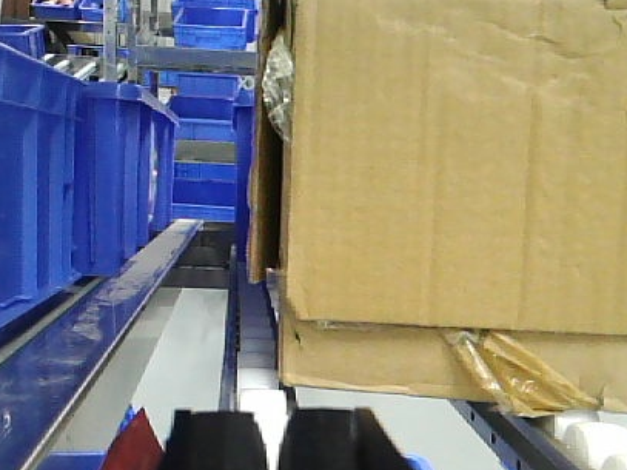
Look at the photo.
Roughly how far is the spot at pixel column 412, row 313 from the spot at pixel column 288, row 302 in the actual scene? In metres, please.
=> It's about 0.056 m.
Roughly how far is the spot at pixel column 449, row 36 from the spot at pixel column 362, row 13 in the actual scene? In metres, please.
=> It's about 0.039 m.
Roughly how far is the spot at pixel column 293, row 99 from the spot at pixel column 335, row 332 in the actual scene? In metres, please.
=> It's about 0.109 m.
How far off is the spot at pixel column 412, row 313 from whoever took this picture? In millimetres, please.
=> It's 348 mm away.
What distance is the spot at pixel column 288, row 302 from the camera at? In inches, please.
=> 13.8 in.
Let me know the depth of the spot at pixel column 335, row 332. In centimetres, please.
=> Approximately 35.6 cm.
